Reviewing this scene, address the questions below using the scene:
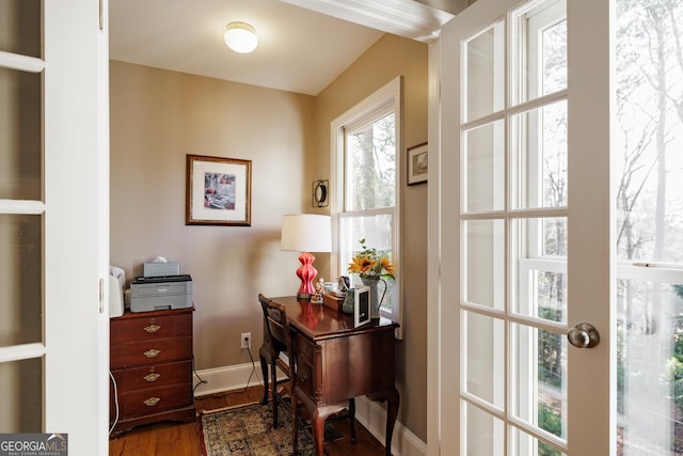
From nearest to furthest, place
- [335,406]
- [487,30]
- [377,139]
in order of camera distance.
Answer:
[487,30] → [335,406] → [377,139]

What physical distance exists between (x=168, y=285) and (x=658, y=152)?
266 cm

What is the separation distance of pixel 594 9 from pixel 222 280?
2827 mm

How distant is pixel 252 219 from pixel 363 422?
5.95ft

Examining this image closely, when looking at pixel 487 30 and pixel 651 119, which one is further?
pixel 487 30

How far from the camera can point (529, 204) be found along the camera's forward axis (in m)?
1.23

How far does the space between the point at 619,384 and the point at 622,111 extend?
0.94 metres

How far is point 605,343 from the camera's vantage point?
96 centimetres

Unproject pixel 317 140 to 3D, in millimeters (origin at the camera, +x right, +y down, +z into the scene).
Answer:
(-225, -821, 3301)

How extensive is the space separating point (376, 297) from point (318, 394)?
62cm

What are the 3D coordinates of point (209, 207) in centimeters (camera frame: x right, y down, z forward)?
(-110, -17, 293)

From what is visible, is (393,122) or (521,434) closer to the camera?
(521,434)

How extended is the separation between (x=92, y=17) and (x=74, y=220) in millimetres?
540

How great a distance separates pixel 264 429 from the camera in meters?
2.30

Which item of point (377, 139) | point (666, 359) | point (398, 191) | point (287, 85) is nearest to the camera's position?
point (666, 359)

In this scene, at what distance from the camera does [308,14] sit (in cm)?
207

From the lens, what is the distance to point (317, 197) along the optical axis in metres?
3.19

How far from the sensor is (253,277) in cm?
309

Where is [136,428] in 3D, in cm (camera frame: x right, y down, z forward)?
(-136, 133, 233)

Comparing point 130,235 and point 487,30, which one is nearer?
point 487,30

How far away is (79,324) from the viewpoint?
2.96 ft

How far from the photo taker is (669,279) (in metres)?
1.06

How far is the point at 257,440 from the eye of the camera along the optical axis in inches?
85.7
